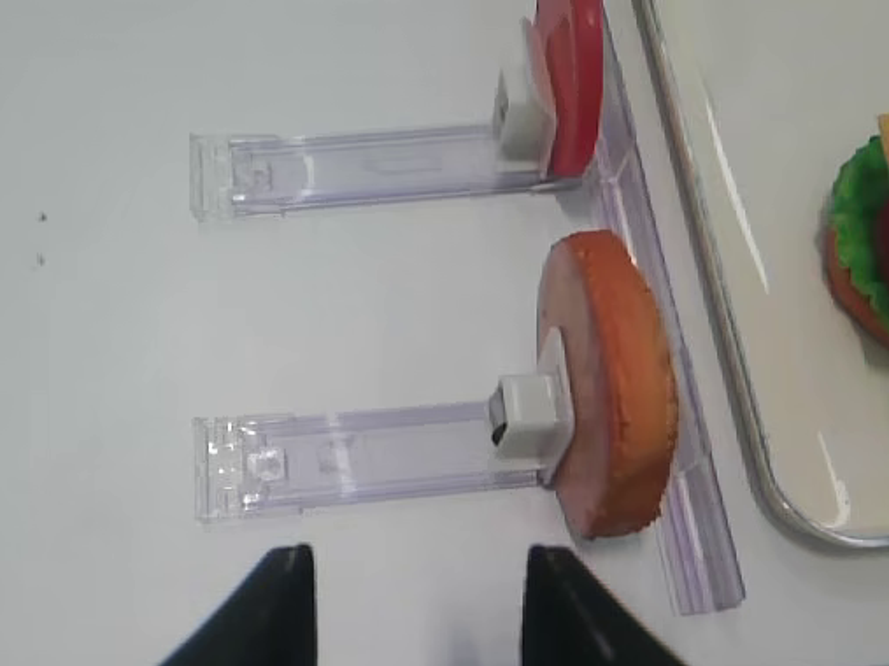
Say whether the arm needs to shift left or right to align with the tray located at <774, 88>. Answer: Right.
What's the distance to the tray located at <774, 88> from the camera position, in centimeters? Answer: 38.1 cm.
In the gripper's frame, what's the up/down move from the current aim to the tray located at <774, 88>, in centimeters? Answer: 5.2 cm up.
